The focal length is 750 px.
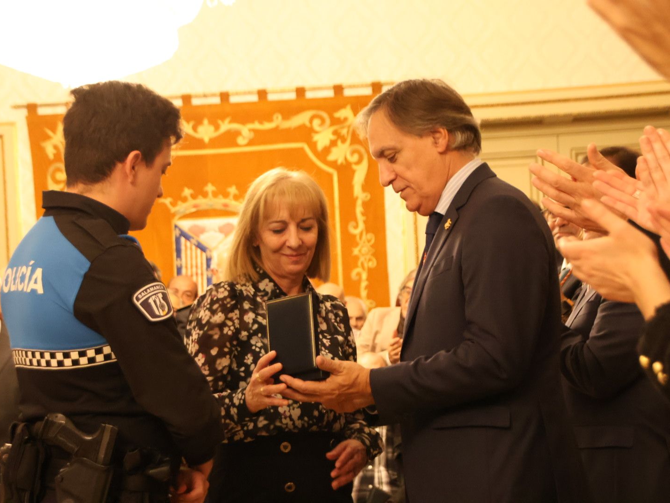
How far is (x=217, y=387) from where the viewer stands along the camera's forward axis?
2358 mm

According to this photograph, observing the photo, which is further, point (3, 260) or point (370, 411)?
point (3, 260)

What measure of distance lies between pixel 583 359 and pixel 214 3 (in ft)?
10.8

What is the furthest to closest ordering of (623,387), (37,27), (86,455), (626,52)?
(626,52) → (37,27) → (623,387) → (86,455)

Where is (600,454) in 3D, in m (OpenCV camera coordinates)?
(0.87, 0.66, 2.48)

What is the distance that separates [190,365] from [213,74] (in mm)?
5491

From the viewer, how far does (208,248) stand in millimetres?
6754

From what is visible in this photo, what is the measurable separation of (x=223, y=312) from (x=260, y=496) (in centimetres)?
58

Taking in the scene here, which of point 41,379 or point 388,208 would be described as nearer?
point 41,379

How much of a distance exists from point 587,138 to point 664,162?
561 cm

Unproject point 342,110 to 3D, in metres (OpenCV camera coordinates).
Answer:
(0.06, -1.27, 6.78)

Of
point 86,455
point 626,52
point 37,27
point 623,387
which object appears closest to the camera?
point 86,455

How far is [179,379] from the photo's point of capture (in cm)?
175

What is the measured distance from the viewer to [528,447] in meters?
1.79

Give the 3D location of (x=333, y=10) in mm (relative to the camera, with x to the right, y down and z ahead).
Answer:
(-15, -2201, 6868)

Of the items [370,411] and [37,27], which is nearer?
[370,411]

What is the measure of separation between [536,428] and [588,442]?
2.64ft

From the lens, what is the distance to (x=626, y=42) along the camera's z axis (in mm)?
1082

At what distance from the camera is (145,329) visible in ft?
5.60

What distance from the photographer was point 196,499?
1.94 meters

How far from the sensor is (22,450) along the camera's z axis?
1.72 meters

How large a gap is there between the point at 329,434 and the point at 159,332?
915mm

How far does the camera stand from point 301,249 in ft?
8.55
